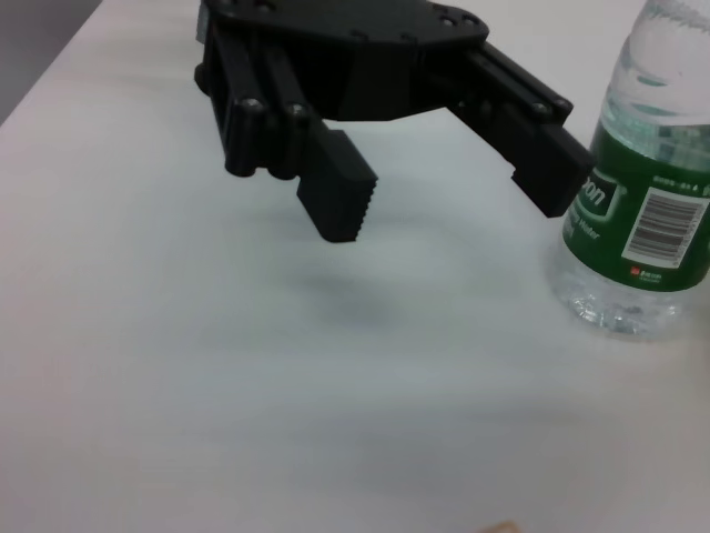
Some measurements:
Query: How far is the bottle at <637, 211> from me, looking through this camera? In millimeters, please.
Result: 244 millimetres
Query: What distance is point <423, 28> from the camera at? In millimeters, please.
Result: 199 millimetres
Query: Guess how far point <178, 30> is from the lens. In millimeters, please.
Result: 493 millimetres
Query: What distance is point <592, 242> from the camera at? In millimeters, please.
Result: 262 millimetres
